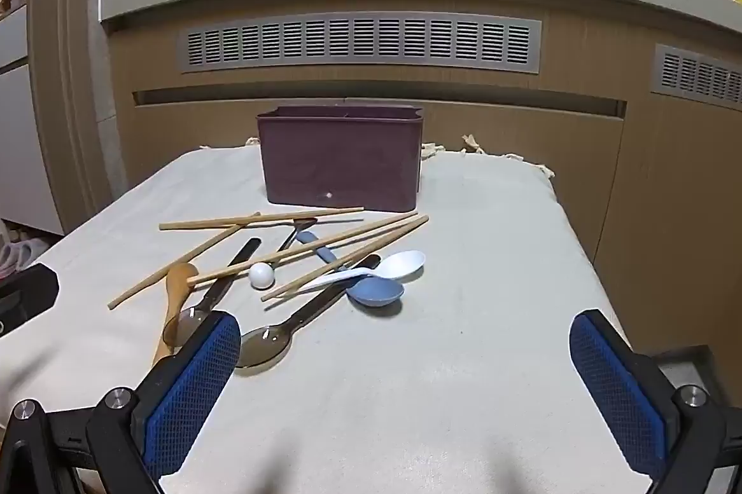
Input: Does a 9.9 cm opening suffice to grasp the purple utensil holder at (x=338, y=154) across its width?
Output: No
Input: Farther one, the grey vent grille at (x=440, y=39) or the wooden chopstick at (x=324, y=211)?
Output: The grey vent grille, it's more distant.
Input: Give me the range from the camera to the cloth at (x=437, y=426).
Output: About 19.3 cm from the camera.
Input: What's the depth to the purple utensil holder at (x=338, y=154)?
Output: Roughly 41.5 cm from the viewpoint.
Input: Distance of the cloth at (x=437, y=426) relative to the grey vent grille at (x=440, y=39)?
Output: Roughly 49.3 cm in a straight line.
